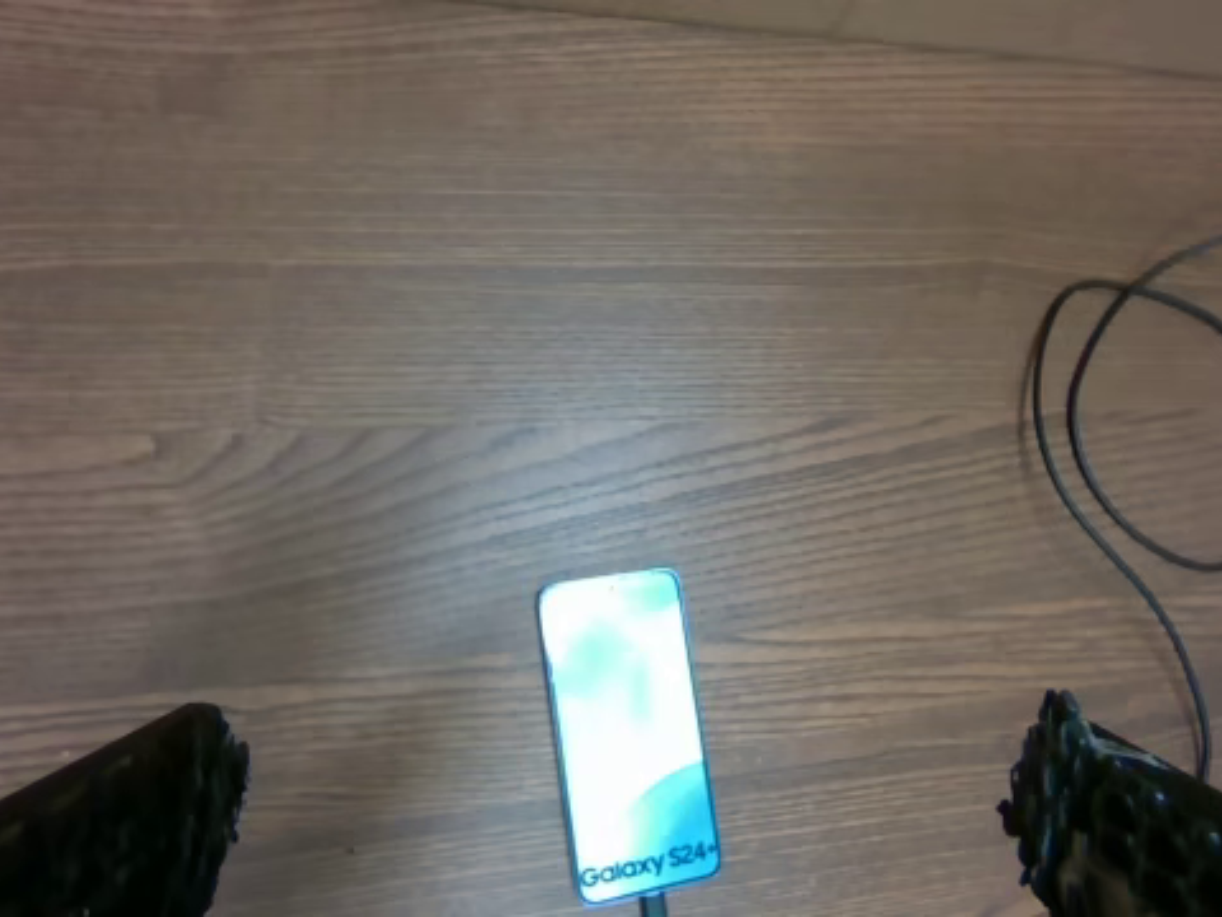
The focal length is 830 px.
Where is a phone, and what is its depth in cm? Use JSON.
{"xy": [635, 788], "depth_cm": 41.4}
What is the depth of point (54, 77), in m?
0.418
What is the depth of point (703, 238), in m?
0.492
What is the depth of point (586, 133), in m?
0.485
